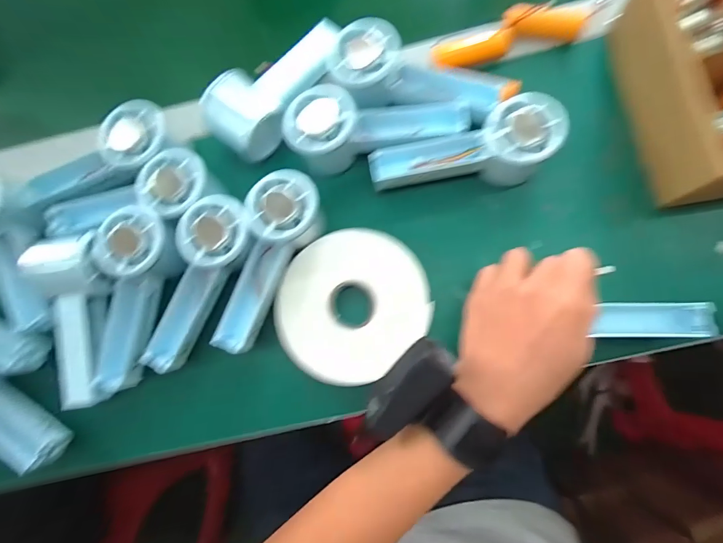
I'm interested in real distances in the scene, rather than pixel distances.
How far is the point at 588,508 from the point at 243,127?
0.988m

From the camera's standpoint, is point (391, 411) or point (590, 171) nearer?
point (391, 411)

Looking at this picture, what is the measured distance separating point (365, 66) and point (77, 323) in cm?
33.6

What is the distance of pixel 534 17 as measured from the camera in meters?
0.355

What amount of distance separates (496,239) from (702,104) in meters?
0.176

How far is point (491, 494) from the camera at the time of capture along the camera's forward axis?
0.404m

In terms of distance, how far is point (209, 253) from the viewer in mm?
311

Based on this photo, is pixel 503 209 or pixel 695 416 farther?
pixel 695 416

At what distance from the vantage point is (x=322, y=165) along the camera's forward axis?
0.369 metres

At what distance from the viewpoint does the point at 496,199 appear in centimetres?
37.1

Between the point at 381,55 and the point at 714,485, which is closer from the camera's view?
the point at 381,55

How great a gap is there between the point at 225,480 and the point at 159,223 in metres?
0.775

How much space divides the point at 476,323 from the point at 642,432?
86.6 centimetres

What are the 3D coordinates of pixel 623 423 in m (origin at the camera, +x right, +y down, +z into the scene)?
(0.617, 0.357, 0.895)

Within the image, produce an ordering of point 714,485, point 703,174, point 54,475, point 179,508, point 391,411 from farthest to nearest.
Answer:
point 179,508 > point 714,485 > point 54,475 > point 703,174 > point 391,411

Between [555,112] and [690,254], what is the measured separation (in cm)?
18.5

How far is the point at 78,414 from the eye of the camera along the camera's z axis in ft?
1.090

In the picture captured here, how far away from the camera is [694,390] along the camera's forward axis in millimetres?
810

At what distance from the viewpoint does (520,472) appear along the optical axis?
43.1cm

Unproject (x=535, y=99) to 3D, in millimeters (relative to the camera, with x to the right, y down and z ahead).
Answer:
(140, -138, 305)

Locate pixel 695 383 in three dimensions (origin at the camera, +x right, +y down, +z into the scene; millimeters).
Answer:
(710, 238, 810)

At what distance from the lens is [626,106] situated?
35.5 cm

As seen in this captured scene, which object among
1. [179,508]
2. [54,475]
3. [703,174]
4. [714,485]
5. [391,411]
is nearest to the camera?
[391,411]
